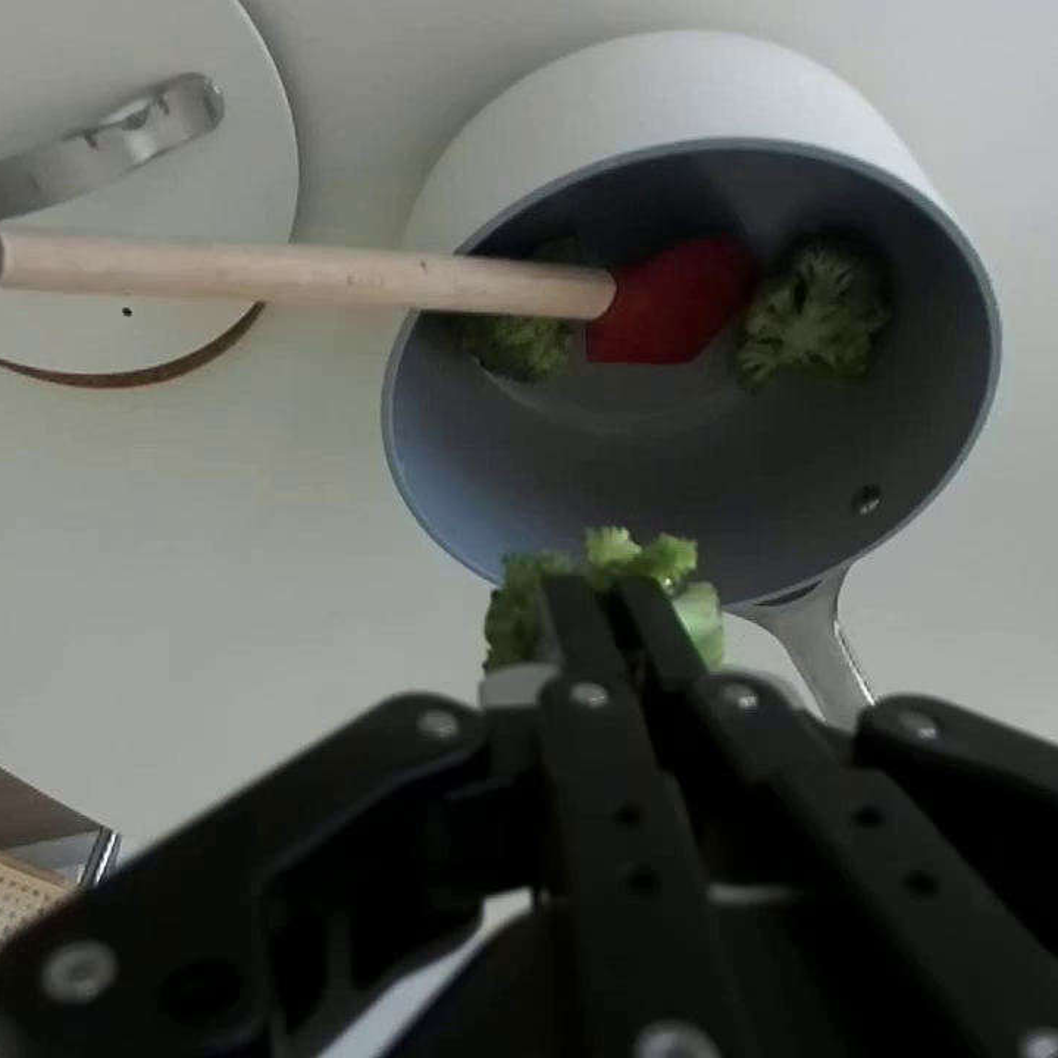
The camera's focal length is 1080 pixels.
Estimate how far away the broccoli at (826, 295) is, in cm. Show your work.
Real size ≈ 5.2 cm
Endpoints: (795, 370), (847, 246)
Size in pixels = √((847 - 795)² + (370 - 246)²) = 134 px
Depth = focal length × real size / size in pixels = 1080 × 5.2 / 134 = 41.9 cm
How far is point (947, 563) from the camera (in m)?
0.58
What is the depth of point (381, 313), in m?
0.48
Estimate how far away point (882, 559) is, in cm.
58.1
